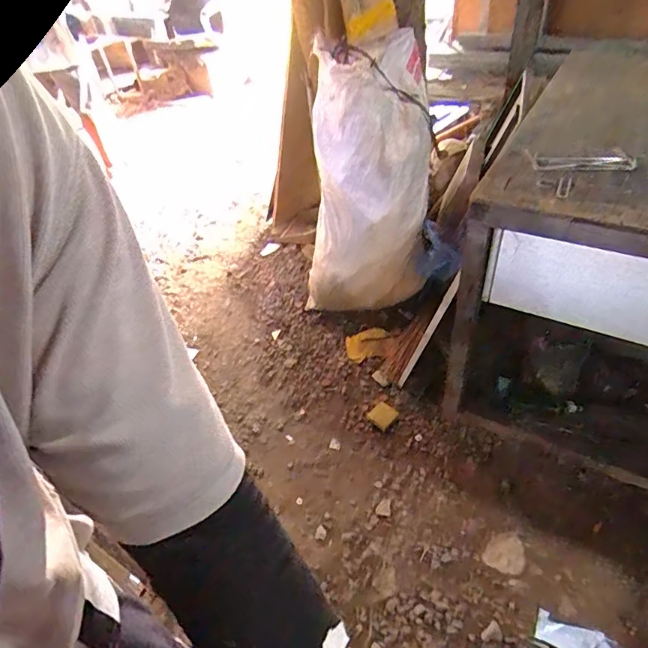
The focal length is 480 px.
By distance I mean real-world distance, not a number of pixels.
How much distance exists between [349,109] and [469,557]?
4.108ft

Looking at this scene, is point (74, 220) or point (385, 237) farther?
point (385, 237)

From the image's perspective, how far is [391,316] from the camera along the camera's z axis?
5.741 ft

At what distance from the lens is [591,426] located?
145.8 cm

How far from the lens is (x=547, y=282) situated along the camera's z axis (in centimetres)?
109.7

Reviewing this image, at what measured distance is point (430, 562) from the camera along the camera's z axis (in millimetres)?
1265

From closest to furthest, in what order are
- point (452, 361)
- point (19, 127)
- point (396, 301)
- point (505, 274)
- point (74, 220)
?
point (19, 127) < point (74, 220) < point (505, 274) < point (452, 361) < point (396, 301)

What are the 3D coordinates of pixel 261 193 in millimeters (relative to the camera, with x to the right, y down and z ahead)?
(-307, -642, 2378)

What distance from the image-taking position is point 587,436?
4.605 ft

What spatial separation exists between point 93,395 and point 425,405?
4.601 feet

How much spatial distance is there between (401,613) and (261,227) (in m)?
1.646

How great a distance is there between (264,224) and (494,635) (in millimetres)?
1784

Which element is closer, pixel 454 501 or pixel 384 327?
pixel 454 501

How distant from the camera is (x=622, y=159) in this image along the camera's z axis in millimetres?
1045

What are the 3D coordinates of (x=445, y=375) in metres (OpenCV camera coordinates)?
(0.384, 0.162, 1.529)

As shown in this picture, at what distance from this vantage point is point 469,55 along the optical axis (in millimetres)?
1808

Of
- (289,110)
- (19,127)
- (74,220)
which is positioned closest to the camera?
(19,127)

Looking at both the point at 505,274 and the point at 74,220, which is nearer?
the point at 74,220

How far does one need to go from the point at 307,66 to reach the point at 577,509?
153.0 cm

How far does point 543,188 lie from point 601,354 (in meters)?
0.712

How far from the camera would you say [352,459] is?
1462 millimetres

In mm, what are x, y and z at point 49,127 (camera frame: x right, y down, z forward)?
(-128, -92, 226)

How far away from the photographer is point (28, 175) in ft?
0.690
